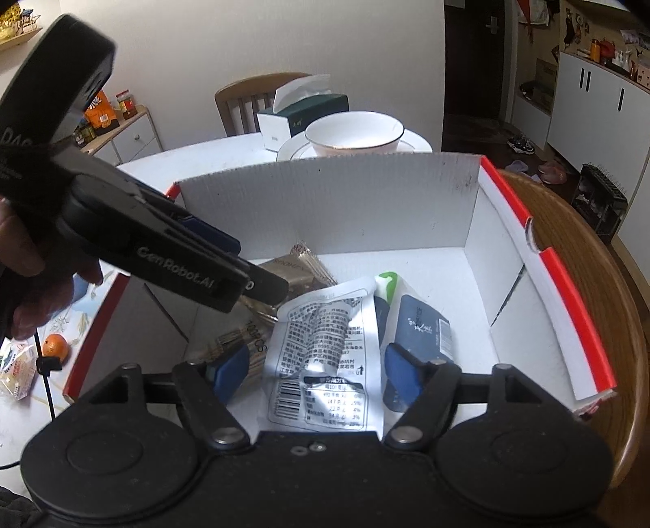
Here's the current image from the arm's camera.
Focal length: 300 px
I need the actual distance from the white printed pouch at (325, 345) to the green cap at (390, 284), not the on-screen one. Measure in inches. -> Approximately 2.9 inches.
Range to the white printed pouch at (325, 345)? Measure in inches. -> Approximately 6.4 inches.
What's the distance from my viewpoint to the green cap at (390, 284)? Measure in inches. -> Approximately 8.2 inches.
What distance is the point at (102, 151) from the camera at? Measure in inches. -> Approximately 32.7 inches.
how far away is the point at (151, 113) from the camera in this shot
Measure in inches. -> Approximately 42.9 inches.
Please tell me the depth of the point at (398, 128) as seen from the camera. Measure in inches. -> Approximately 12.4 inches.
